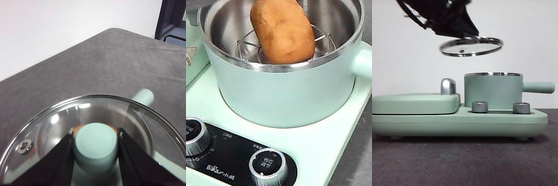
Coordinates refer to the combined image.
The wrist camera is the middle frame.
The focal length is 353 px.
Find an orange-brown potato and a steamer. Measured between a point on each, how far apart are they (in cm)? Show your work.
Orange-brown potato: pixel (282, 29), depth ≈ 32.8 cm
Steamer: pixel (286, 96), depth ≈ 32.0 cm
Difference across the image ≈ 6.3 cm
Depth difference = 32.8 − 32.0 = 0.8 cm
Total distance = √(difference across the image² + depth difference²) = √(6.3² + 0.8²) = 6.4 cm
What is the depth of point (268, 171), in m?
0.309
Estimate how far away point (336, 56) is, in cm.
30.8
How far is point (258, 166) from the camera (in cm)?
31.2
